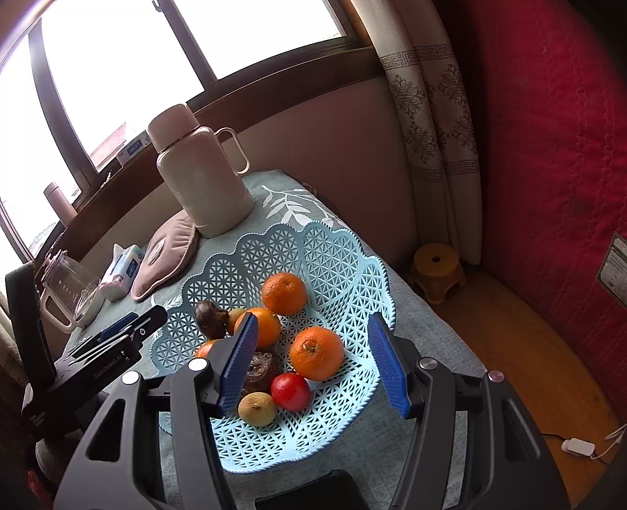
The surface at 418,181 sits 78.9 cm from the camera.
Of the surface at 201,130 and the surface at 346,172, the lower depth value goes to the surface at 201,130.
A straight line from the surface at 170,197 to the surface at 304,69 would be 52.7 cm long.
